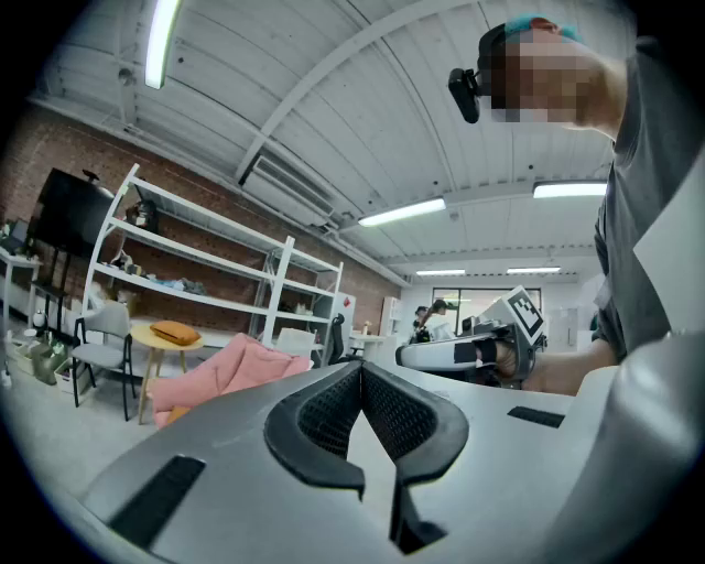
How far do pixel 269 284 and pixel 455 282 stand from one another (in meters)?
5.512

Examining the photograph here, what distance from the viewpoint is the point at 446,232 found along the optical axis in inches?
116.65

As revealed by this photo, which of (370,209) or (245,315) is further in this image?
(370,209)

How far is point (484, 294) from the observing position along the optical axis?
460.4 cm

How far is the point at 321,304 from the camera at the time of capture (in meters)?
3.029

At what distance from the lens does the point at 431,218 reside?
2.663 meters

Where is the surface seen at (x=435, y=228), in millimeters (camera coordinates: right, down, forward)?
(1486, -981, 2905)

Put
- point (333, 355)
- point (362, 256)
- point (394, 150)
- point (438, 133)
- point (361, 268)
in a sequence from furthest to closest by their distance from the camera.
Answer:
point (361, 268), point (362, 256), point (333, 355), point (394, 150), point (438, 133)

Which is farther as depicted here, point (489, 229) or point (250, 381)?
point (489, 229)

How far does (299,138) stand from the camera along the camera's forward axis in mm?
1531

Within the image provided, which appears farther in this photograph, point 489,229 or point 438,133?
point 489,229

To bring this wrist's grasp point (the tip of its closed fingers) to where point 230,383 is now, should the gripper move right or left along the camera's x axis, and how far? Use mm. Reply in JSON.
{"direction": "left", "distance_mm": 829}

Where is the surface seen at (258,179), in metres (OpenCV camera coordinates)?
(-1.310, -1.350, 1.825)

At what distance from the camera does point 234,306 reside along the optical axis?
1583 millimetres

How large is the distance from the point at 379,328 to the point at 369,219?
370.9cm

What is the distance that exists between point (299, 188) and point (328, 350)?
2550mm

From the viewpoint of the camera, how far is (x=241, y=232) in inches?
71.90

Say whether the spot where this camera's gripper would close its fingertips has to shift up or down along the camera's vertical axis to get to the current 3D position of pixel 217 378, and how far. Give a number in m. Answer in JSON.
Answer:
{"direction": "down", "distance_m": 0.577}

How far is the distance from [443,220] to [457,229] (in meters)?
0.402

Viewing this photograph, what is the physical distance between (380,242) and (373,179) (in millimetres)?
1952

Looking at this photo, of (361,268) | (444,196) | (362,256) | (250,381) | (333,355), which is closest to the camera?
(250,381)

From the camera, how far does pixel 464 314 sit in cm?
485.9

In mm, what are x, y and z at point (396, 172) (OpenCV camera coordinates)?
(496, -1377, 1877)

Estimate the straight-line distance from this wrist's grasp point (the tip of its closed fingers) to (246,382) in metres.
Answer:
1.207

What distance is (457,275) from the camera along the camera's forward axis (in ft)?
17.176

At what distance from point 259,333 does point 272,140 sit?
2630 millimetres

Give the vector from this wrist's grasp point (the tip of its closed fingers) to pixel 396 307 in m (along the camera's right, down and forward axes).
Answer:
(1.271, 0.850, 5.224)
